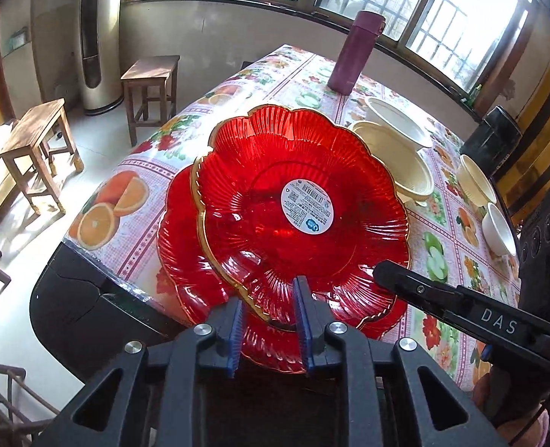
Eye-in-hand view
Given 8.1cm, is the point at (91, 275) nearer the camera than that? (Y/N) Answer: N.
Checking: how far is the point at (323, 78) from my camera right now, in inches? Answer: 19.9
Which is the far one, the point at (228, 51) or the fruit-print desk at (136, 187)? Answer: point at (228, 51)
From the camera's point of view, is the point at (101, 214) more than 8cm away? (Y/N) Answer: Y.
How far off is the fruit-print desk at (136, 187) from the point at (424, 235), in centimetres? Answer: 35.0
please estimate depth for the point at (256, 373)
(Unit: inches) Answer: 5.5
